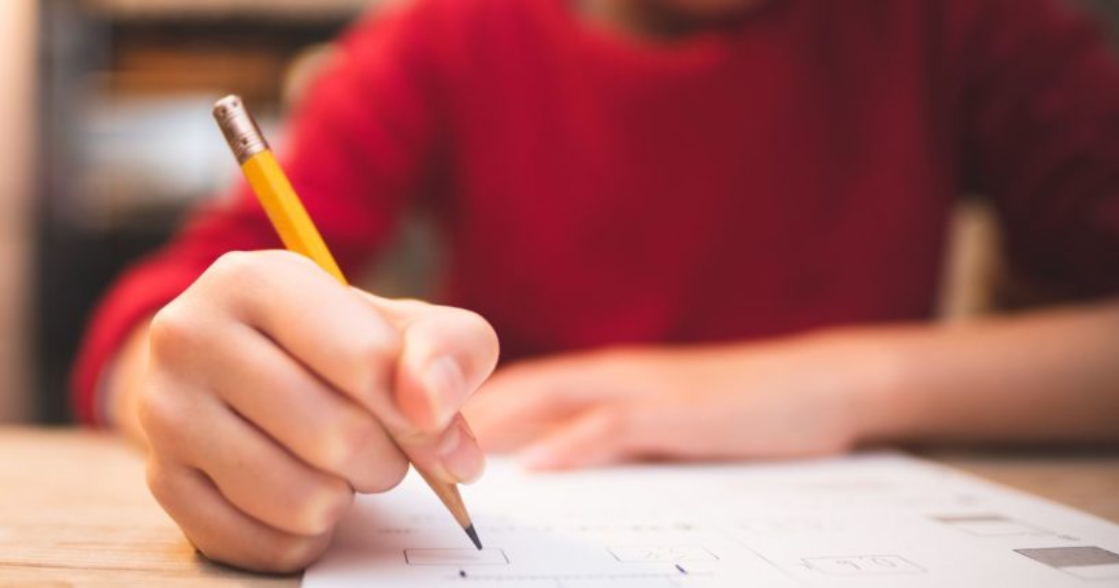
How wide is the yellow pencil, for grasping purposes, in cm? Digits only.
0.8
